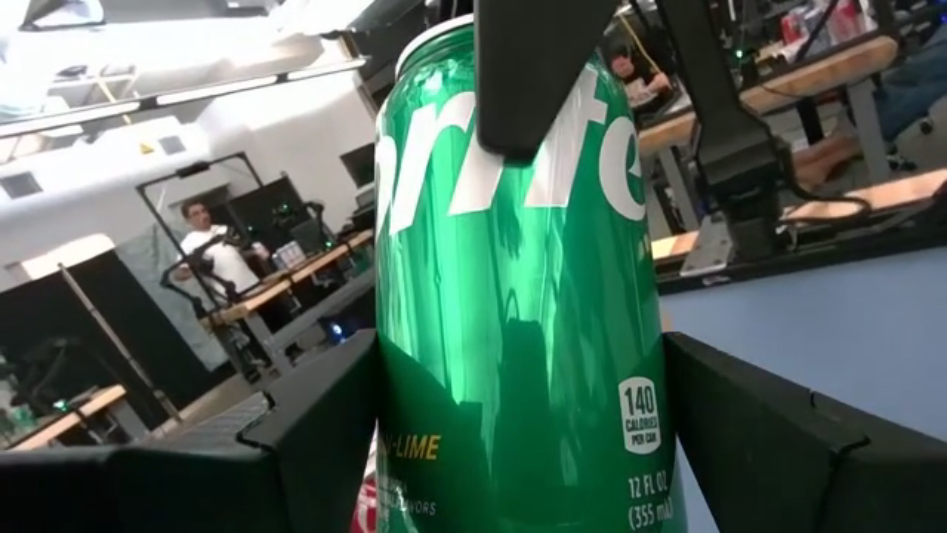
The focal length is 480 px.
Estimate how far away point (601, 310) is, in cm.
9.0
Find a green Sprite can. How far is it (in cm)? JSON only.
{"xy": [527, 434], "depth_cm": 8.4}
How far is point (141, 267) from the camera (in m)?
3.570
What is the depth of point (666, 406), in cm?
9.3
